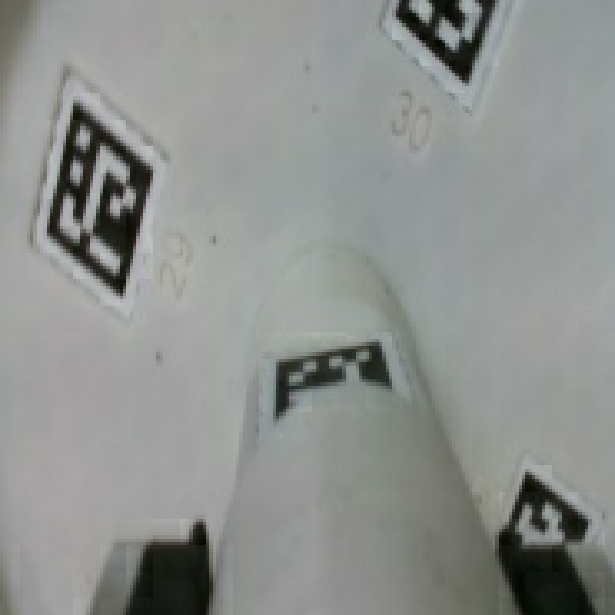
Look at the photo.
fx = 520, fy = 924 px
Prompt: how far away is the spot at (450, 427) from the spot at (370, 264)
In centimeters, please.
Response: 3.3 cm

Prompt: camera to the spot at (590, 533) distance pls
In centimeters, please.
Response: 14.1 cm

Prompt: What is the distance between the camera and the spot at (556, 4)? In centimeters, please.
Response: 11.9 cm

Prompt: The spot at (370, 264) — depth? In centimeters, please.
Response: 12.8 cm

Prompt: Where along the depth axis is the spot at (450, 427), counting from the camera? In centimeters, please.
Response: 13.5 cm

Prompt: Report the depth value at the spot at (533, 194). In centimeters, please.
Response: 12.5 cm

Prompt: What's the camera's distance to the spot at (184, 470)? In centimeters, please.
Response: 13.8 cm

